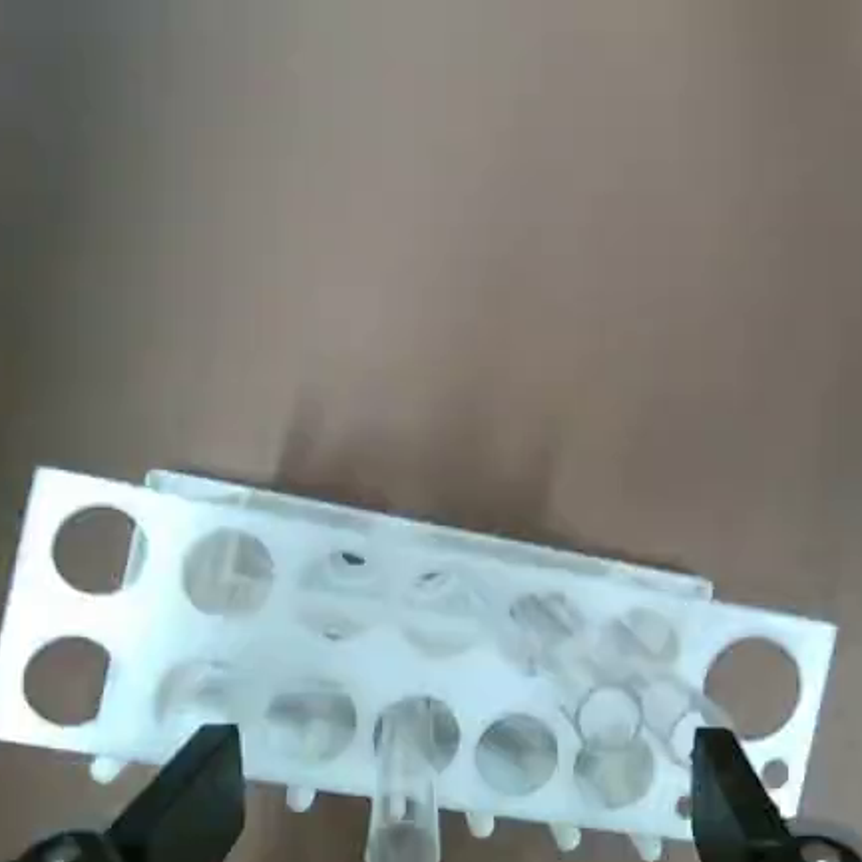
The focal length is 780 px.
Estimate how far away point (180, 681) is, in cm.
19.5
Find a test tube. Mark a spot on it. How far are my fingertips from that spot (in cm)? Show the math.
Where the fingertips would meet: pixel (472, 739), depth ≈ 15.6 cm
Test tube: pixel (401, 855), depth ≈ 16.6 cm
Forward = object depth − fingertip depth = 16.6 − 15.6 = 1.0 cm
Right of the fingertips ≈ -1.6 cm
Down from the fingertips ≈ 2.8 cm
Distance = √(forward² + right² + down²) = √(1.0² + (-1.6)² + 2.8²) = 3.4 cm
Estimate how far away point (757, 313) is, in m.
0.323
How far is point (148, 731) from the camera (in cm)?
19.4
